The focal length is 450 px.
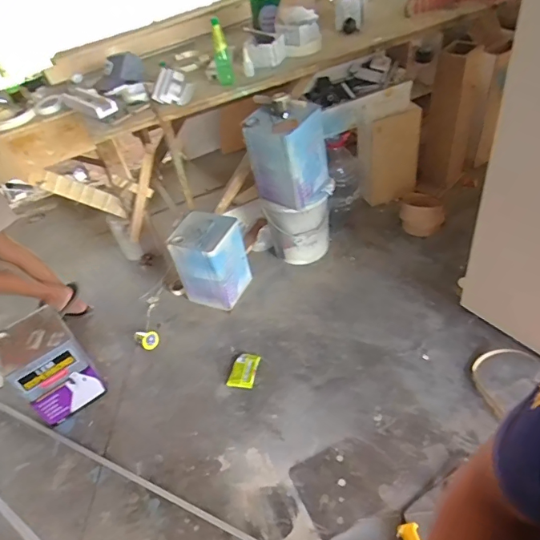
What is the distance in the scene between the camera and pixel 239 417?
1564mm

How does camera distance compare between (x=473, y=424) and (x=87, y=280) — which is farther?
(x=87, y=280)

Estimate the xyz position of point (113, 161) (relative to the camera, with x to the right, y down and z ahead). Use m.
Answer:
(-0.664, -0.460, 1.899)

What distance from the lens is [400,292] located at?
1865mm

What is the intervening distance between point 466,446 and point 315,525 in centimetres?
51.8

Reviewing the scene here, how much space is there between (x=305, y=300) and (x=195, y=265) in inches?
19.31

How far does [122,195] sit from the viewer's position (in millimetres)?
2013

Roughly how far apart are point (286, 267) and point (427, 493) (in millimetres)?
1102

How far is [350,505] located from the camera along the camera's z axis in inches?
51.39

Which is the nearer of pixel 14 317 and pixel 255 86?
pixel 255 86

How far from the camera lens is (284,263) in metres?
2.102

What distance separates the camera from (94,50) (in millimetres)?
1981

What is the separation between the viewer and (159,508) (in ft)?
4.524

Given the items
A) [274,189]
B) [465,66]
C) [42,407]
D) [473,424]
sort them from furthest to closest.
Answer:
1. [465,66]
2. [274,189]
3. [42,407]
4. [473,424]

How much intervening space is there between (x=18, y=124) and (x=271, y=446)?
4.899 feet

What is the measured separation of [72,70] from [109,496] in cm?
161.9

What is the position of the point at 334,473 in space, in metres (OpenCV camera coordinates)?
(0.199, 0.630, 1.384)

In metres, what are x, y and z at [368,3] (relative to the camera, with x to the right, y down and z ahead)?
(0.425, -1.145, 1.926)

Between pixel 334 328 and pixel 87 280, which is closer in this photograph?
pixel 334 328

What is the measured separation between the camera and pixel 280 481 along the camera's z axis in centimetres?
139.8

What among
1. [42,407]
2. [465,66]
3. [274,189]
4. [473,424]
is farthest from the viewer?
[465,66]

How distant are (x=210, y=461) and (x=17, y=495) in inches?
22.75

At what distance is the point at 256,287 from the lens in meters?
2.034
